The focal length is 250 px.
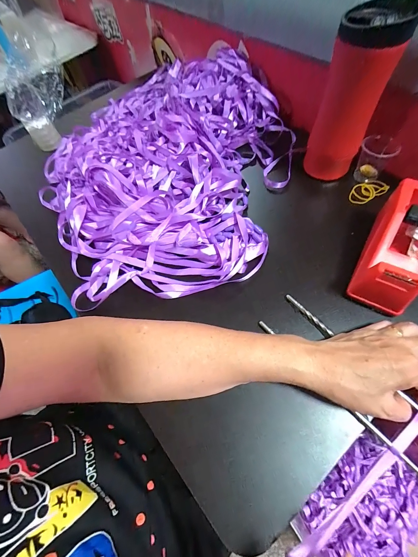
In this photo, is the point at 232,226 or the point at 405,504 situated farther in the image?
the point at 405,504

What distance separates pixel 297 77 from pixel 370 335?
460 mm

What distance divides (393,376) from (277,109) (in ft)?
1.612

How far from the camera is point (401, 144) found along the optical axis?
37.0 centimetres

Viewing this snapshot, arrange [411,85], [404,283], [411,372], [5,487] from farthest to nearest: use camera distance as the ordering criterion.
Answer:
[411,85], [404,283], [411,372], [5,487]

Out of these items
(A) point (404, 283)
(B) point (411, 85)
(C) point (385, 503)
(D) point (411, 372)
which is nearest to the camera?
(D) point (411, 372)

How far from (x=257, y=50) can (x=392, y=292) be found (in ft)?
1.586

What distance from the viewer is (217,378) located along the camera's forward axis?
0.797 feet

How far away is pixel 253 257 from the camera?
1.112 ft

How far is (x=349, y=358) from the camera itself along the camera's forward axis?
232mm

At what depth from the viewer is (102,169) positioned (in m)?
0.387

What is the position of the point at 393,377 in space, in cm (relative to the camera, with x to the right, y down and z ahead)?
(16.1, 8.7, 21.8)

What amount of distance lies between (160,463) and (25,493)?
22.3cm

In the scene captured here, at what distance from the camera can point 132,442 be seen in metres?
0.359

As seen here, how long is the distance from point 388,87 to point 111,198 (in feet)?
1.324

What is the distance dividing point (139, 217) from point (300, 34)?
2.111ft

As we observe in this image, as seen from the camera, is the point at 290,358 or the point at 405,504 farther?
the point at 405,504

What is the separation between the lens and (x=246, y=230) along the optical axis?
1.150 feet

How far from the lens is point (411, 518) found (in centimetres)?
52.3

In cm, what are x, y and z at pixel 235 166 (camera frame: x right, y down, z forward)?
(4.6, -19.7, 44.0)

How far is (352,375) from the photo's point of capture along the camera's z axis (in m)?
0.223

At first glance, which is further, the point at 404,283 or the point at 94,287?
the point at 94,287

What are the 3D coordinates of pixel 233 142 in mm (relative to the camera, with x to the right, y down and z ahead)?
(47, -257, 470)
